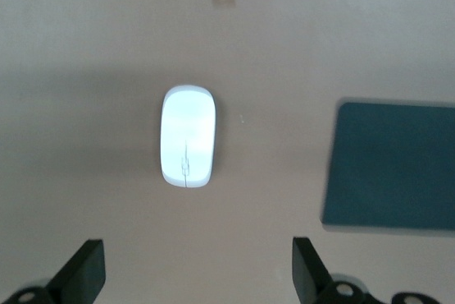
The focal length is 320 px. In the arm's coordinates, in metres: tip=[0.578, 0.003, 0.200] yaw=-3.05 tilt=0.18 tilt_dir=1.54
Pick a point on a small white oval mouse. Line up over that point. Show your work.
Small white oval mouse: at (188, 107)
Going straight down, the gripper lands at: (214, 132)
Error right in the image ≈ -0.027 m
Error up in the image ≈ 0.029 m
Image right, in the arm's axes = (cos(yaw), sin(yaw)) = (cos(-3.05), sin(-3.05)) = (-0.996, -0.091)
Image up, in the arm's axes = (-sin(yaw), cos(yaw)) = (0.091, -0.996)
Move = error right · image right + error up · image up = -0.027 · (-0.996, -0.091) + 0.029 · (0.091, -0.996) = (0.030, -0.026) m
Target = tip + move = (0.578, 0.003) + (0.030, -0.026) = (0.608, -0.023) m
Distance to move = √(0.030² + (-0.026)²) = 0.040 m
Lined up before moving (within 0.02 m)? 0.040 ≥ 0.02, so no
